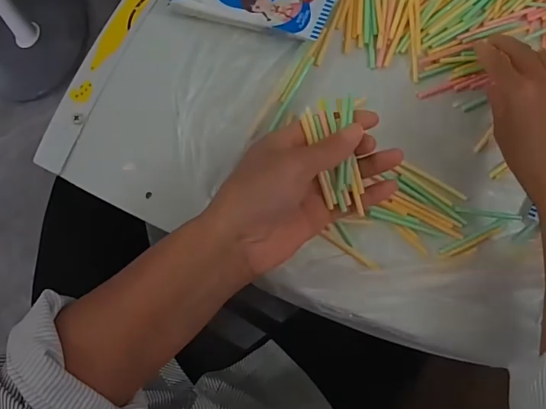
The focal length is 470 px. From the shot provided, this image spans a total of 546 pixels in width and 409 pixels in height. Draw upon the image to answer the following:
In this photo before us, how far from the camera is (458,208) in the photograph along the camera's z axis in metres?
0.326

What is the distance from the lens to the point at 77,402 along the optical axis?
0.236 m

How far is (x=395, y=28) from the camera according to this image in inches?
12.75

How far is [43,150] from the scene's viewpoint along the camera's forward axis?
29.5cm

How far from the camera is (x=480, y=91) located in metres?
0.332

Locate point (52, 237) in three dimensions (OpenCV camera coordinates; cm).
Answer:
(-26.1, 3.8, 50.6)

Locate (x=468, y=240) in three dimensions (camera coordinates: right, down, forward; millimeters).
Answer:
(144, 27, 324)

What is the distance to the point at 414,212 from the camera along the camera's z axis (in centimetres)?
31.8

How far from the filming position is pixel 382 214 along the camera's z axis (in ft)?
1.024

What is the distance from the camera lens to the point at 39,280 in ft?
1.568

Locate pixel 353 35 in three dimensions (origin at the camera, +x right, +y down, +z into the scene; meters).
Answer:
(0.056, -0.124, 0.324)

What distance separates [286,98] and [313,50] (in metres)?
0.041

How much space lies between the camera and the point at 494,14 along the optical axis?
0.339 meters
